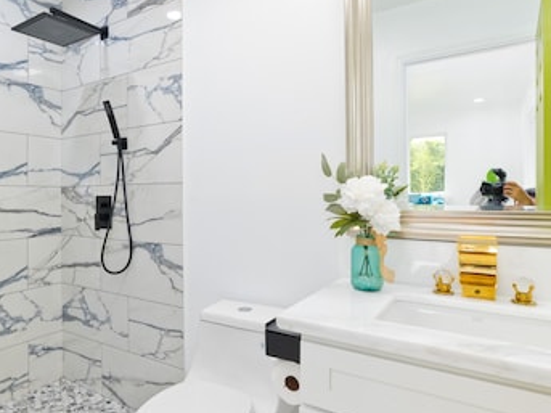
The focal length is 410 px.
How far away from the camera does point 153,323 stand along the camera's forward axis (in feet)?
6.50

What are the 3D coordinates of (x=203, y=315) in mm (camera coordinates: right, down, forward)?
(-307, 444, 1641)

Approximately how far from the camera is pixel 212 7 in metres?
1.79

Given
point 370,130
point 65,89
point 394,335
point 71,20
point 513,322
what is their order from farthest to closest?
1. point 65,89
2. point 71,20
3. point 370,130
4. point 513,322
5. point 394,335

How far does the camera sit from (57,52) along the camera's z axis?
2.26 meters

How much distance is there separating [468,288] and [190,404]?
3.17 ft

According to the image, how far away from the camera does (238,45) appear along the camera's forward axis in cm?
173

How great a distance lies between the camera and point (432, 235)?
1422mm

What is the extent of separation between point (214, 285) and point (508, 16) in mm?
1443

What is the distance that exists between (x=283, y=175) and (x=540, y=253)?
851mm

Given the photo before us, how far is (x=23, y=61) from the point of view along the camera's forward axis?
2087 mm

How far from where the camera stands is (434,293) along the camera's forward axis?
1.37 meters

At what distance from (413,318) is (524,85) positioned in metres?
0.78

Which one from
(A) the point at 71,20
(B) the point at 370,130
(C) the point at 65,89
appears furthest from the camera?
(C) the point at 65,89

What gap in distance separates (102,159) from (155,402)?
4.34 feet

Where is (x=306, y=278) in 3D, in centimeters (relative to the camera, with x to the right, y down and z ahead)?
(10, 28, 164)

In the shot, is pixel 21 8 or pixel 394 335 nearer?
pixel 394 335

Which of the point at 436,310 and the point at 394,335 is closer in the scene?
the point at 394,335

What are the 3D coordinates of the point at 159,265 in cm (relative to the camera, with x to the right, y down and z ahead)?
(-59, 29, 197)

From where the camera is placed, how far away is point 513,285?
4.23 ft

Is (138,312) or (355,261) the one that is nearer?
(355,261)

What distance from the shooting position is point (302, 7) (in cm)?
161

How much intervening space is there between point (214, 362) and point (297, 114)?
3.39ft
